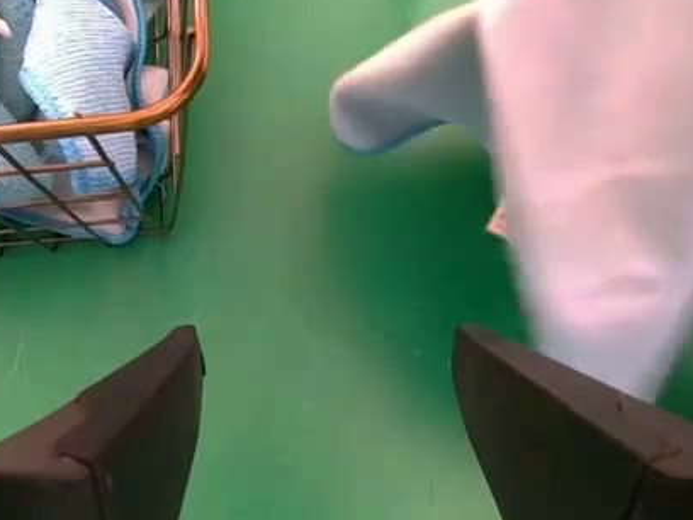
- Which has more distance from the camera: the surface at (131, 169) or the surface at (46, 315)?
- the surface at (46, 315)
- which one closer to camera, the surface at (274, 135) or the surface at (457, 483)?
- the surface at (457, 483)
- Camera distance of the surface at (406, 507)?
- ~223 millimeters
- What is the distance between the camera and the surface at (352, 396)?
- ~236 millimeters
